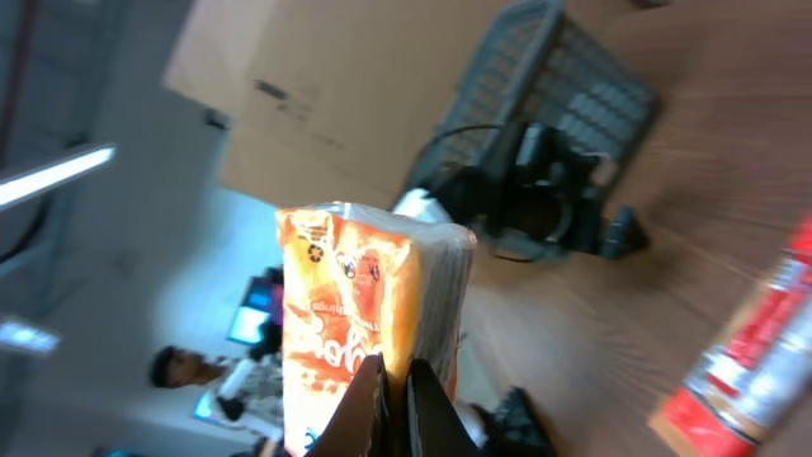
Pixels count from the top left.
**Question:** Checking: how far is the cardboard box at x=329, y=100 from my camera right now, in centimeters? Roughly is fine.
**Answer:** 90

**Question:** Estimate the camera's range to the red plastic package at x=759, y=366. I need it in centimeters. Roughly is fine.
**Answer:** 40

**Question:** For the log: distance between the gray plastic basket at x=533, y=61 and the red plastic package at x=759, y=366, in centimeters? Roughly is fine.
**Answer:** 44

